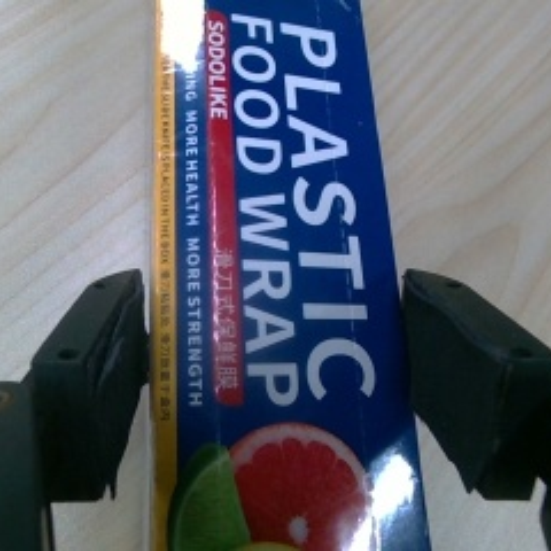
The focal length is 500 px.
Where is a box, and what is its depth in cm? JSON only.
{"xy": [288, 471], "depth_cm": 7.5}
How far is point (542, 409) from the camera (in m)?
0.068
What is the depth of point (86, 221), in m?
0.149
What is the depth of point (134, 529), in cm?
12.9
